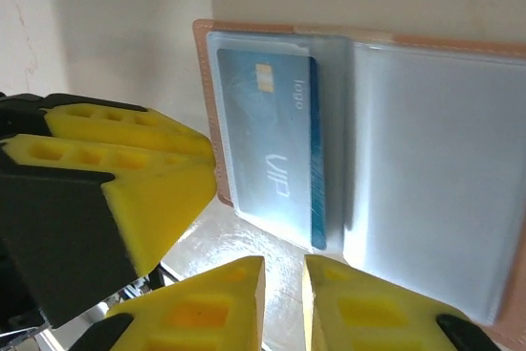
- does the gripper need to shift left to line up with the card holder near (456,161)
Return JSON.
- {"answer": false}
- What's the planar correction from the current tool axis to the blue credit card near (269,89)? Answer in cm. Return JSON. Count right and down as positive.
- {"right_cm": -1, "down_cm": -2}
- How far ahead along the tool axis is the card holder near (456,161) from the TCP? Answer in cm. Return JSON.
- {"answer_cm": 3}
- How far away along the pointing direction is the blue credit card near (269,89) from the gripper fingertips? Answer in cm. Return JSON.
- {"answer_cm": 7}
